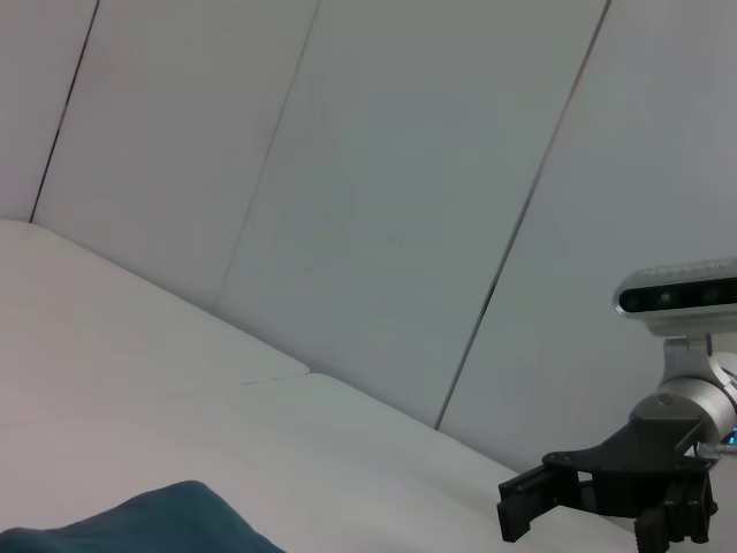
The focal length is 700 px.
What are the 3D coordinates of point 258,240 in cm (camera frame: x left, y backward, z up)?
(15.5, -105.9, 6.2)

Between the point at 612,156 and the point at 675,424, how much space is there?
1.565 ft

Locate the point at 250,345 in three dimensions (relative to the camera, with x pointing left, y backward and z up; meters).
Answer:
(0.157, -0.998, -0.091)

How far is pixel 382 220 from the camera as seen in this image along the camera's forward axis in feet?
3.21

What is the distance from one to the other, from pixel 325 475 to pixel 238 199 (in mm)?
537

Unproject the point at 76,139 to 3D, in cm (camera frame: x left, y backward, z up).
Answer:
(47.6, -118.6, 23.7)

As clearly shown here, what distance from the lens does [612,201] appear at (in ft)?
2.83

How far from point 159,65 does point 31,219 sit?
1.163ft

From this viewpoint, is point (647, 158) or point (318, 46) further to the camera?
point (318, 46)

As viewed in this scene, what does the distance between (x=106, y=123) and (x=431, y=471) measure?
0.79 meters

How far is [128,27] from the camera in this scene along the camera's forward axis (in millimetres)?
1147

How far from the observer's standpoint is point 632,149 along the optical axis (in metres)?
0.85

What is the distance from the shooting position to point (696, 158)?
2.718 feet

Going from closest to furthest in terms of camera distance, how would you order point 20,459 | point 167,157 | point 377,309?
point 20,459, point 377,309, point 167,157

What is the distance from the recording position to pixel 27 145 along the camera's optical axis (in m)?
1.16

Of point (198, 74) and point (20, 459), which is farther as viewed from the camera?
point (198, 74)

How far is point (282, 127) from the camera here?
3.423 feet

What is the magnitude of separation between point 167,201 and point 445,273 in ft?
1.56

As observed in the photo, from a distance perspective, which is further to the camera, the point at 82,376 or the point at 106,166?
the point at 106,166

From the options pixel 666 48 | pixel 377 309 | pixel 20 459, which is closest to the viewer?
pixel 20 459

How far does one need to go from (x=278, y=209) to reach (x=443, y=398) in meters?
0.37

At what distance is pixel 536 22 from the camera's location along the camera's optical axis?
901 mm

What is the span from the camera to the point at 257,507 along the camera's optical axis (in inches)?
21.73
